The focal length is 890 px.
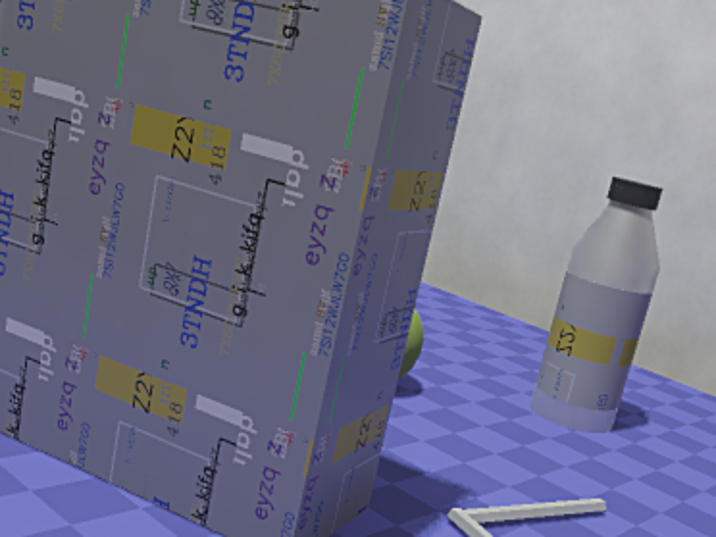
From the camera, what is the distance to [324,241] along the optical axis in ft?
0.951

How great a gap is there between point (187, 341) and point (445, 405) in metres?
0.232

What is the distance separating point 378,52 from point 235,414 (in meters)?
0.132

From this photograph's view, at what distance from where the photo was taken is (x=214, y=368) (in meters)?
0.314

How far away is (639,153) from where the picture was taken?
2.770 ft

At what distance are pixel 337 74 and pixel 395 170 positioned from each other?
0.036 metres

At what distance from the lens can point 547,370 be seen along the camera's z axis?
528mm

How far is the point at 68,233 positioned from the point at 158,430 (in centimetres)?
8.0

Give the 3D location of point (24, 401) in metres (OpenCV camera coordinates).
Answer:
(-0.132, 0.053, 0.358)

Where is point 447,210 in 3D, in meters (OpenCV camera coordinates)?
(0.101, -0.065, 1.001)

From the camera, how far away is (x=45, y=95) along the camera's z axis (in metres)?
0.339

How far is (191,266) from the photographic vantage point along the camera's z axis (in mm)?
315

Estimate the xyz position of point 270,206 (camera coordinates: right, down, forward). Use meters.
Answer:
(-0.029, -0.020, 0.298)

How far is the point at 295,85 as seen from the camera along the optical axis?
0.290 metres

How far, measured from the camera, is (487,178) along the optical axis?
964 mm

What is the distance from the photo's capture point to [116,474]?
0.339 metres
